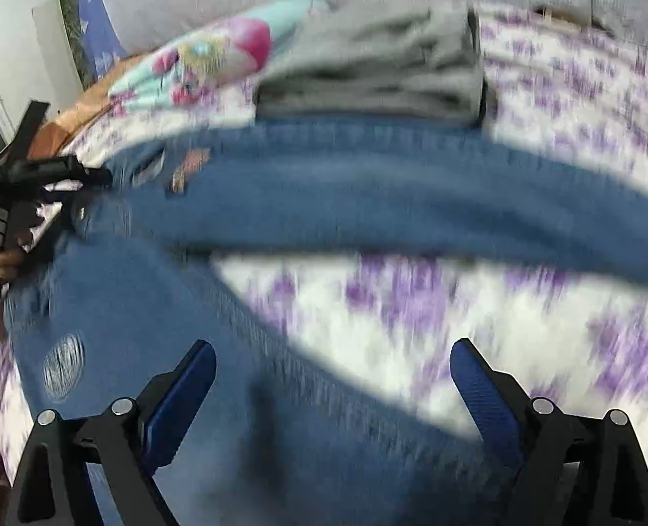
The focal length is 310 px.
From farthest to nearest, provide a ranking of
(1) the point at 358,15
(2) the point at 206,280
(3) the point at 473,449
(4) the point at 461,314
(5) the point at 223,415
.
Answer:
(1) the point at 358,15
(2) the point at 206,280
(4) the point at 461,314
(5) the point at 223,415
(3) the point at 473,449

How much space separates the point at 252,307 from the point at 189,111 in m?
0.38

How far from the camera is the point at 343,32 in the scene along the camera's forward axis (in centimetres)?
29.8

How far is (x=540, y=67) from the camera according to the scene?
31.5 centimetres

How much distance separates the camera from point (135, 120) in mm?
468

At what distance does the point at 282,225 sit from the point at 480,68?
0.832 feet

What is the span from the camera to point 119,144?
16.34 inches

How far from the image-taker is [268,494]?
107 mm

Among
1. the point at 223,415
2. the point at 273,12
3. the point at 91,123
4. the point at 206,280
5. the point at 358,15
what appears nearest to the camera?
the point at 223,415

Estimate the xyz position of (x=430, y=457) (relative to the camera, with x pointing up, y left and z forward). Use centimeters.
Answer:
(-8.5, -4.5, 10.8)

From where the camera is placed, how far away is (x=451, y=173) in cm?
18.9

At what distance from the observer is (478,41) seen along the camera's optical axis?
0.739 feet

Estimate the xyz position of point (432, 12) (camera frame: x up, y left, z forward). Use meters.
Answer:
(0.280, -0.118, 0.241)

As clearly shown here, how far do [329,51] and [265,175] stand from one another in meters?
0.18

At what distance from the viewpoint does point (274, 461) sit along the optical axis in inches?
4.62

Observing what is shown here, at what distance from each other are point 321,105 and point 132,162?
0.22 m

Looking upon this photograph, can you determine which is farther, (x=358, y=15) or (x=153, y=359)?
(x=358, y=15)

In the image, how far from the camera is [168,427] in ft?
0.23

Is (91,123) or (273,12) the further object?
(91,123)

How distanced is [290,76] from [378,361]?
294 millimetres

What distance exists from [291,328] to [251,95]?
39.1 centimetres

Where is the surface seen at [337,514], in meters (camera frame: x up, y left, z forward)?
(-0.108, -0.005, 0.099)
